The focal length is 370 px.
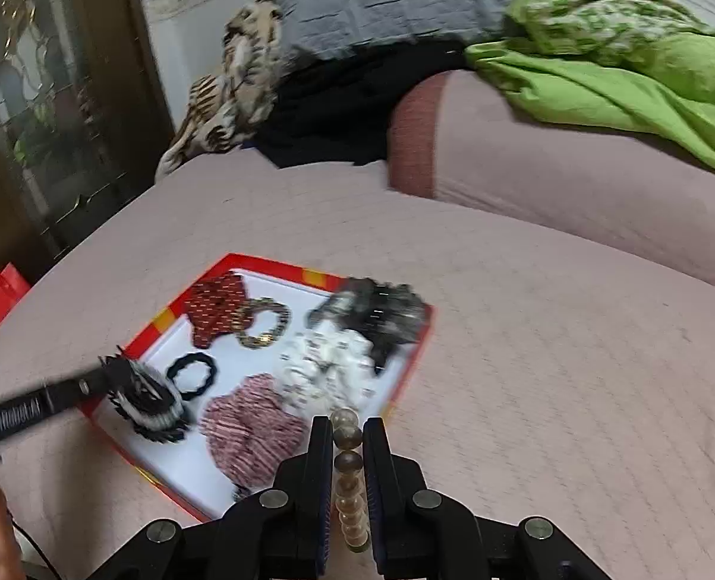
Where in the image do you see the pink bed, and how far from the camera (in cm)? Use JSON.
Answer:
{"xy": [587, 398], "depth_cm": 28.8}

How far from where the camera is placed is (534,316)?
0.373 meters

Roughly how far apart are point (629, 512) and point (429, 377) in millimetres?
228

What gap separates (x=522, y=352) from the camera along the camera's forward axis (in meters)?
0.337

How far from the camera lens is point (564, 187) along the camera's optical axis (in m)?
0.496

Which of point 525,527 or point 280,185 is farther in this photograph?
point 280,185

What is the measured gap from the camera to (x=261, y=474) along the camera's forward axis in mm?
235

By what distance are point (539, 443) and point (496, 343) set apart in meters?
0.115

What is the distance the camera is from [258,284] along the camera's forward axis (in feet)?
1.417

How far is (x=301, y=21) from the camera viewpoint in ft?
1.987

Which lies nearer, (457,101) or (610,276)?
(610,276)

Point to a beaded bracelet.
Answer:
(349, 487)

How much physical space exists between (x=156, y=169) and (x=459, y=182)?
102.9cm

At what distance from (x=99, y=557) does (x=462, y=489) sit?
31.5 centimetres

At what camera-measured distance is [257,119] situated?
0.781m

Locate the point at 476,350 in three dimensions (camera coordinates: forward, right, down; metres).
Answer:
(0.345, 0.119, 0.058)

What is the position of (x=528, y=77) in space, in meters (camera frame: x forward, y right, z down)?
(0.442, 0.257, -0.329)

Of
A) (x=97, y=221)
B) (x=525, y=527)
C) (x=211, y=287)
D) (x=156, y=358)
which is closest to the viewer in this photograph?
(x=525, y=527)

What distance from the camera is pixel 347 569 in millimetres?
198
